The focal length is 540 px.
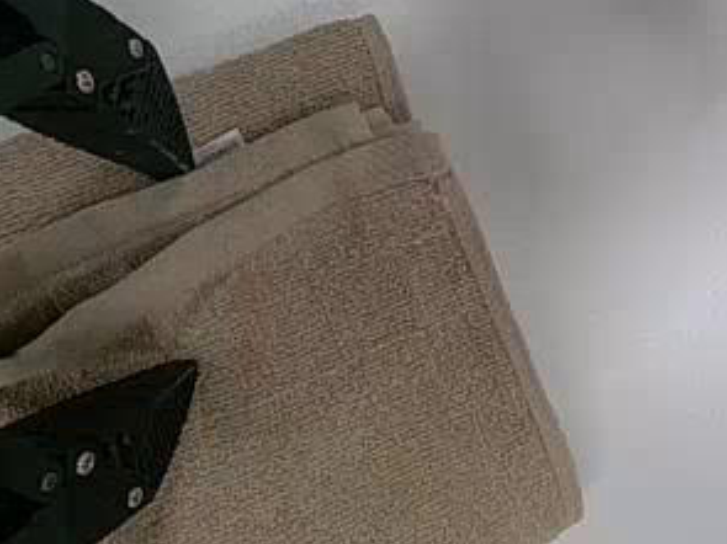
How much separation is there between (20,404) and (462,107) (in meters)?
0.20

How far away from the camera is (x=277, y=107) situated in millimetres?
208

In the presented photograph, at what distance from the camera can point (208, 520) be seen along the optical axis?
19.6cm

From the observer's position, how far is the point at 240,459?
19.8 centimetres

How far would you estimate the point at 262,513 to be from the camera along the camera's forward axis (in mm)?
199

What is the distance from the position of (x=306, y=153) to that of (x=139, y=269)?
2.87 inches

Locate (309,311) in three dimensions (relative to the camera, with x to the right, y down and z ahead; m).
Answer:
(-0.020, 0.015, 0.204)

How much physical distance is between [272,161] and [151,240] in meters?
0.05

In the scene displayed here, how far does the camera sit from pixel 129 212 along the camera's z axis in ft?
0.63

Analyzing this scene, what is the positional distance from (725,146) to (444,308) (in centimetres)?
17.1

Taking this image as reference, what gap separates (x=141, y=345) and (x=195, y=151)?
7.4 centimetres

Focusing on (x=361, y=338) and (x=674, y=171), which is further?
(x=674, y=171)

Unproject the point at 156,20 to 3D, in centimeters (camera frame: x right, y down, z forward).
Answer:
(-8.0, -9.8, 21.1)

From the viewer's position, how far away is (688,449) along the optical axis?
0.822ft

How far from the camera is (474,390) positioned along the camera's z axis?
20.9 cm

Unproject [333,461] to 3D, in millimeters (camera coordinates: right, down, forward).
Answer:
(-11, 71, 202)

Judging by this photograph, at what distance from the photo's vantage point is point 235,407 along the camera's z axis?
199mm

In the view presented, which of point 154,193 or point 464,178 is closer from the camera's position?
point 154,193

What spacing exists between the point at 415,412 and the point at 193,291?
94 millimetres

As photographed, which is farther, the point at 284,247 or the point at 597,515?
the point at 597,515

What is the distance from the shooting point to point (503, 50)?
23.5 centimetres
